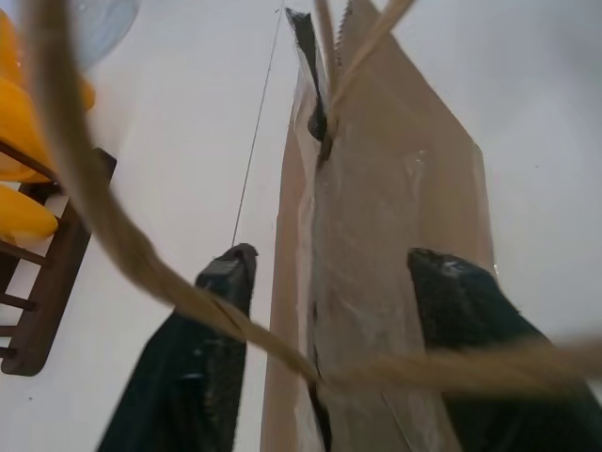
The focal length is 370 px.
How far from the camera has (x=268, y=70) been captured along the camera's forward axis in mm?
339

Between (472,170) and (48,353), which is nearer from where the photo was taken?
(472,170)

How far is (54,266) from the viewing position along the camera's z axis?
1.057ft

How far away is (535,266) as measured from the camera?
0.182m

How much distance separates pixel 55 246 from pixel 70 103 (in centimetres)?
30.0

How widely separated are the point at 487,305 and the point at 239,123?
11.39 inches

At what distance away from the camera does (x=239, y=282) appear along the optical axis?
8.2 centimetres

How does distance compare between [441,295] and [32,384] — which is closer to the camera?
[441,295]

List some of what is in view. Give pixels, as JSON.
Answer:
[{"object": "handle strand", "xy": [121, 245]}]

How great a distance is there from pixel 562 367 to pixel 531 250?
0.143 meters

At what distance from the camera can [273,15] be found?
375 millimetres

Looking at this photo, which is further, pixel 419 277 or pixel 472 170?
pixel 472 170

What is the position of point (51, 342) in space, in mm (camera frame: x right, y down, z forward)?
(-203, 94, 301)

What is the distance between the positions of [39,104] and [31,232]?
29.8 cm

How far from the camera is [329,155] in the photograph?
102 mm

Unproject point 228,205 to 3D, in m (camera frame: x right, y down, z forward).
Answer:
(-0.054, -0.017, 0.286)

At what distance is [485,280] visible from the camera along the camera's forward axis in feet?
0.244

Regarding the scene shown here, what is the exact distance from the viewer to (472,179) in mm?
205
